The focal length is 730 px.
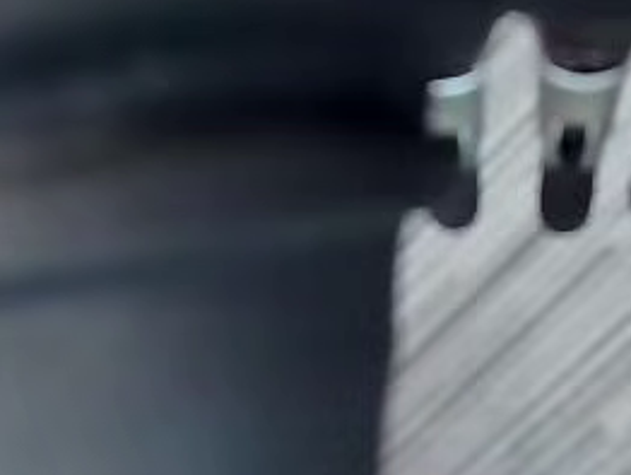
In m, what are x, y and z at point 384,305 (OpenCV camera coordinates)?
(0.006, 0.006, 0.065)

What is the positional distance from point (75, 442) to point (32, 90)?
0.027 metres

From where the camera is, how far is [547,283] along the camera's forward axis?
0.650 m

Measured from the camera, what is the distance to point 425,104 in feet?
0.210

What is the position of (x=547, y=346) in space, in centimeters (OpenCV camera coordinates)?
(20.6, 9.4, 62.4)

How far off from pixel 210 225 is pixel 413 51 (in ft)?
0.072

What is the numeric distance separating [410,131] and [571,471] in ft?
1.891

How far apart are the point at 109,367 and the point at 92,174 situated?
1.5cm

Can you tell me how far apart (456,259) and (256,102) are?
0.688 metres

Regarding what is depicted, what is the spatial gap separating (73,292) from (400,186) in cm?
2.6

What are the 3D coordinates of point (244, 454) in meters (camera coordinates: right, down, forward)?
(-0.006, 0.018, 0.060)

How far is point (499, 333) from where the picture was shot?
2.173 ft

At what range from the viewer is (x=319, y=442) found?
0.063 metres

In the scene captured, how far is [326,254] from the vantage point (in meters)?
0.059

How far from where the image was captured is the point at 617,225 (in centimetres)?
62.7

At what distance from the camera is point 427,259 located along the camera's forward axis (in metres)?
0.754

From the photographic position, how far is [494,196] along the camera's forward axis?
0.728m

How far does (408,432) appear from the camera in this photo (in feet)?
2.245
